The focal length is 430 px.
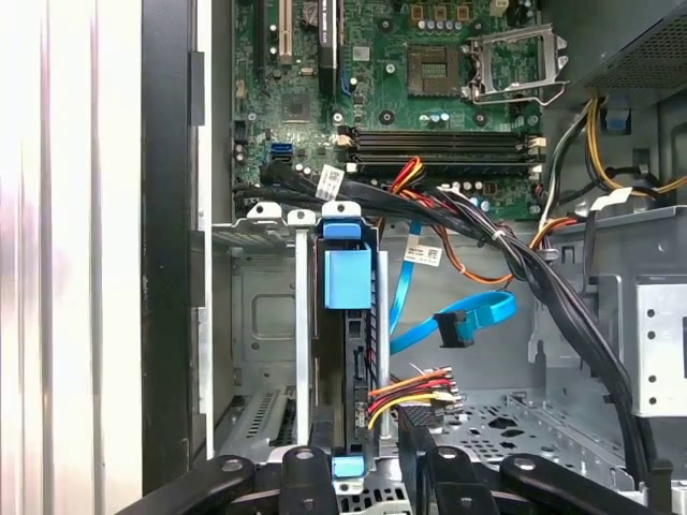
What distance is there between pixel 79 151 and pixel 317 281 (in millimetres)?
267

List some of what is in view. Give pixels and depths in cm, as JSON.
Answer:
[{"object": "motherboard", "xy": [429, 64], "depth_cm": 33.7}, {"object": "disk", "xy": [346, 277], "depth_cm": 19.2}]

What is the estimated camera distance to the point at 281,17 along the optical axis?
1.048 ft

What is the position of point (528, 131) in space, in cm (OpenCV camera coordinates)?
(14.5, -10.1, 32.7)

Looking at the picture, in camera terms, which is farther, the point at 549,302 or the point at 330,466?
the point at 549,302

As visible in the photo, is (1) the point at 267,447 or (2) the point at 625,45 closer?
(1) the point at 267,447

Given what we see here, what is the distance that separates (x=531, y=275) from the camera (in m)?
0.266

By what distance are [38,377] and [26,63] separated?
253mm

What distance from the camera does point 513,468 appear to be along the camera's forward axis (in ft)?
0.350

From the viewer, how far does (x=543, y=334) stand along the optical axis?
29.5 cm

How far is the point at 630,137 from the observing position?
355mm

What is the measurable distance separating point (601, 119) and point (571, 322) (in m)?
0.218

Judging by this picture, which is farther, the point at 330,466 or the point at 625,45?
the point at 625,45

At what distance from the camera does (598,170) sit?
0.314 metres

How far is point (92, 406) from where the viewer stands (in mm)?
339

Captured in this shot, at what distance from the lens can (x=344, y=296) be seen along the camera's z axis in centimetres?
19.1

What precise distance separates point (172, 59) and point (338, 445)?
181 mm

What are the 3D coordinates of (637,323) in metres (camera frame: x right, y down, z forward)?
(0.136, 0.028, 0.194)
